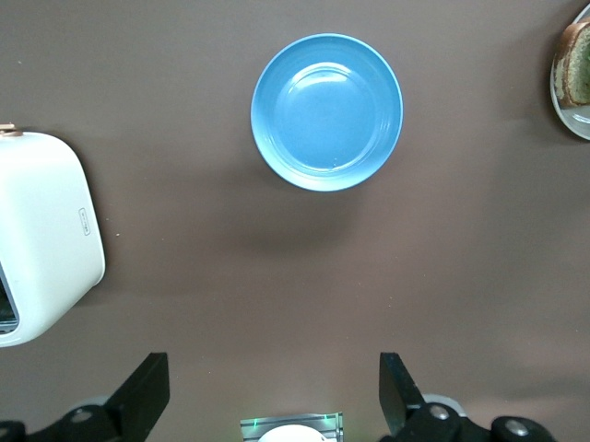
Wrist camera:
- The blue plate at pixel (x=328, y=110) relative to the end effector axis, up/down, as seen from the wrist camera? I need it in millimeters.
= up 189
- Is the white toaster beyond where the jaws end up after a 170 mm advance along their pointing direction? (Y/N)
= Y.
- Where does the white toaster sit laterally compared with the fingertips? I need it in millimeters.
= left 275
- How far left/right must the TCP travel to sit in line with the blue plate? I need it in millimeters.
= right 50
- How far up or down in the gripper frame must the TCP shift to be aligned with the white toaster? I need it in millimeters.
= up 5
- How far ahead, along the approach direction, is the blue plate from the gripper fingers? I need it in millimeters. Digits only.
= 333
